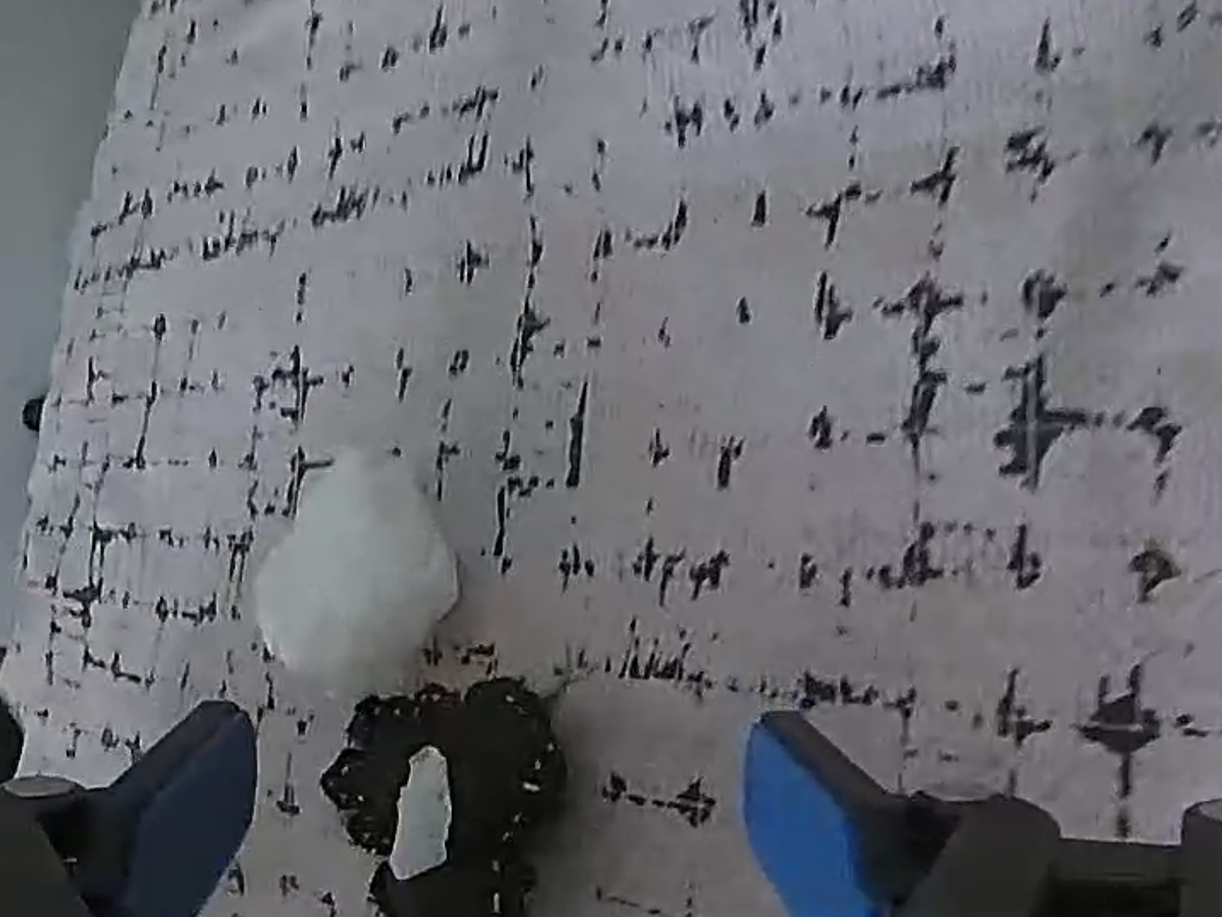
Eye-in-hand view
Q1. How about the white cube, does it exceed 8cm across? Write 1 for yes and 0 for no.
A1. 0

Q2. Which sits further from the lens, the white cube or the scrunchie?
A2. the white cube

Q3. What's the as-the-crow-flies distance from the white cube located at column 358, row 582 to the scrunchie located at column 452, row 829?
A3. around 5.7cm

